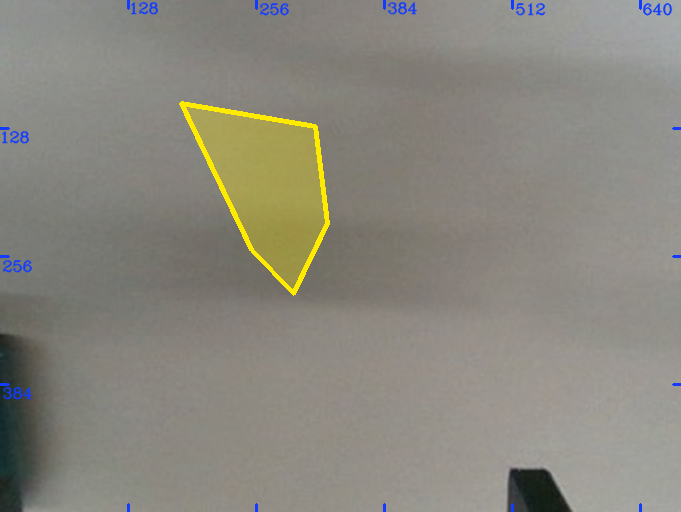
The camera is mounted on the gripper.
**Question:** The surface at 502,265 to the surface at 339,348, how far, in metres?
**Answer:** Somewhere around 0.068 m.

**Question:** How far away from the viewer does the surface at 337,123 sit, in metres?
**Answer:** Somewhere near 0.274 m.

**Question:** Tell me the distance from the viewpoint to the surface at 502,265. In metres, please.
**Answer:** About 0.285 m from the camera.

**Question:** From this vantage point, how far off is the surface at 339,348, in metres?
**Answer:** It's about 0.309 m away.

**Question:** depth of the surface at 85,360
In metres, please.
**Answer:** Close to 0.334 m.

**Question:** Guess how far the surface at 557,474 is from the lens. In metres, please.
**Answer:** About 0.315 m.

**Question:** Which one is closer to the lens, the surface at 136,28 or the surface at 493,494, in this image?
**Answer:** The surface at 136,28 sits closer.

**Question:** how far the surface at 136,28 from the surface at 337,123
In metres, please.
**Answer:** Looks like 0.076 m.

